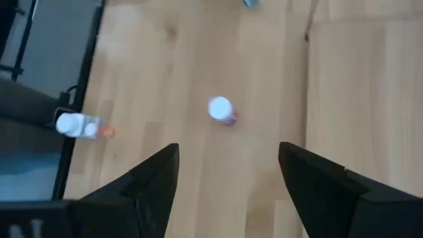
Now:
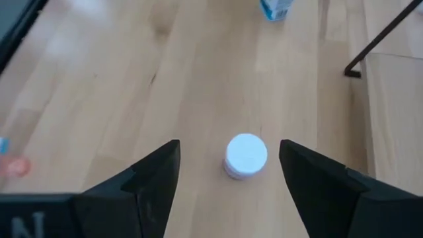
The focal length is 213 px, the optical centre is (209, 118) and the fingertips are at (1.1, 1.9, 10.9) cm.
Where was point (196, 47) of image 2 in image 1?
[196, 40]
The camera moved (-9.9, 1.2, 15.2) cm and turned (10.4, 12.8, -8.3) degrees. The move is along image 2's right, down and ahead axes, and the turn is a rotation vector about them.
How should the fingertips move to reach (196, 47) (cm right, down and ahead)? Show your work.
In image 1: (196, 40)
Lens distortion: small
With the camera's turn undone = (196, 40) rotated by (-10.4, -12.8, 8.3) degrees = (157, 75)
Disparity in x = 157 − 196 = -39 px
Pixels from centre = 157 − 209 = -52 px
Depth = (focal length × move right − pixels from centre × move ahead) / disparity = (213 × (-9.9) − (-52) × 15.2) / (-39) = (-2108.7 − (-790.4)) / (-39) = -1318.3 / (-39) = 33.8 cm
Right of the camera = (x − centre x) × depth / focal length = (196 − 209) × 33.8 / 213 = -2.1 cm
Down from the camera = (y − centre y) × depth / focal length = (47 − 118) × 33.8 / 213 = -11.3 cm
From the fingertips = (right, down, depth) − fingertips = (-2.1, -11.3, 33.8) − (1.1, 1.9, 10.9) = (-3.2, -13.2, 22.9) cm
Between the fingers? no
